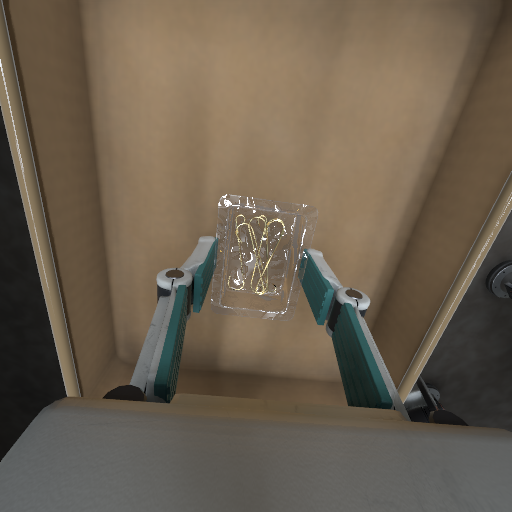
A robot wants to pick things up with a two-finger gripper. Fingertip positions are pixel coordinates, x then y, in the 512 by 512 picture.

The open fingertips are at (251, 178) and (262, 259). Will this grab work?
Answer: No

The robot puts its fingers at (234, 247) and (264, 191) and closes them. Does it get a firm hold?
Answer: Yes

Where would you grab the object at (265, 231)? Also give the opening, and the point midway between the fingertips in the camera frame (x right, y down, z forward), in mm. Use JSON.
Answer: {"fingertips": [[238, 246], [281, 252]], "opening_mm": 36, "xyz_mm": [3, -5, 210]}

